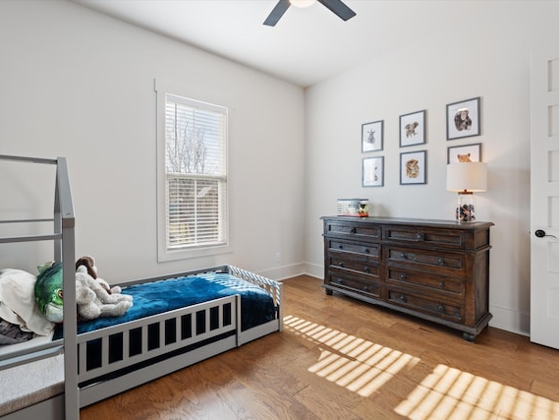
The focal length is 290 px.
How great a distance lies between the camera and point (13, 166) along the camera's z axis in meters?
2.34

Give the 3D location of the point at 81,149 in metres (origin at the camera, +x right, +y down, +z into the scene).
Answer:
(-1.75, -0.54, 2.61)

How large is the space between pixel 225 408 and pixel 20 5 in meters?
3.31

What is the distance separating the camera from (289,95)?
422 centimetres

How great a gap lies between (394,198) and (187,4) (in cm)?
283

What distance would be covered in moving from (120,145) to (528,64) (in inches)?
146

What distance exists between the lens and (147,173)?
2977mm

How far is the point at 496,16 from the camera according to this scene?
100 inches

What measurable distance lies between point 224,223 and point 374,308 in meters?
1.97

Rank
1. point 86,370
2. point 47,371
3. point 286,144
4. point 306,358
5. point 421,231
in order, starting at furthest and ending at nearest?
point 286,144, point 421,231, point 306,358, point 86,370, point 47,371

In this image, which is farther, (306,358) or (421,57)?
(421,57)

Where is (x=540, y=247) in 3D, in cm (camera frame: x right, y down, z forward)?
(204, 29, 221)

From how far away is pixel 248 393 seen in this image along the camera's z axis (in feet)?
5.79

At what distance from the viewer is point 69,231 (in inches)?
42.3

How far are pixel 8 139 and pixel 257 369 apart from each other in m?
2.57

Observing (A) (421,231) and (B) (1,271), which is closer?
(B) (1,271)

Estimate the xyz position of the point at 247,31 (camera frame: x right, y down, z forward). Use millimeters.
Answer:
(-325, -1806, 2959)

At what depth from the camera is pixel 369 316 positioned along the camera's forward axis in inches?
113

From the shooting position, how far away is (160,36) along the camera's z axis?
304 cm

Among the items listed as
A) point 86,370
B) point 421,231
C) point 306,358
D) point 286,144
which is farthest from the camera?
point 286,144

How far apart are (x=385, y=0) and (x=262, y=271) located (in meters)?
3.22

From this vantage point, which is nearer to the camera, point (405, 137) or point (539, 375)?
point (539, 375)

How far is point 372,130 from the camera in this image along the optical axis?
3.55m
